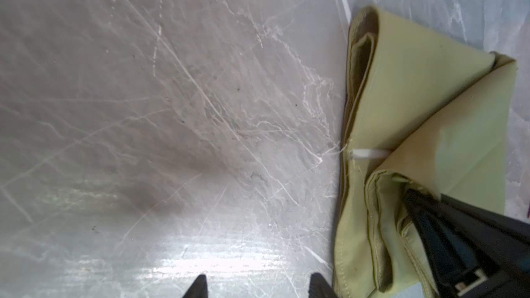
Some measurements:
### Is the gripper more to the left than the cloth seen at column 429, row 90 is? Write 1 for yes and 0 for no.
1

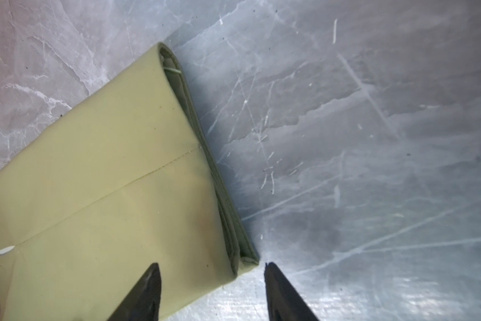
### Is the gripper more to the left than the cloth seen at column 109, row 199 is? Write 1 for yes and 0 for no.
0

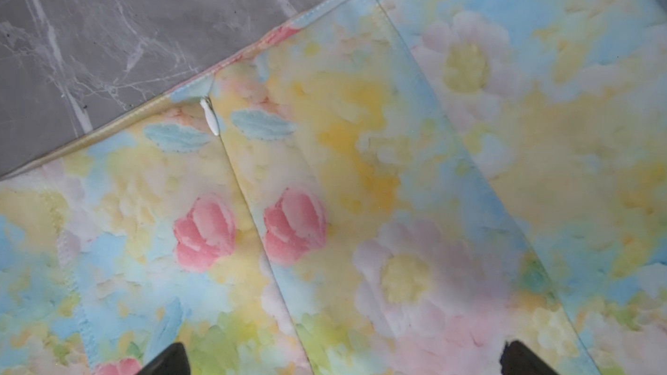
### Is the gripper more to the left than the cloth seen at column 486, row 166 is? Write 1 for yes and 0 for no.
1

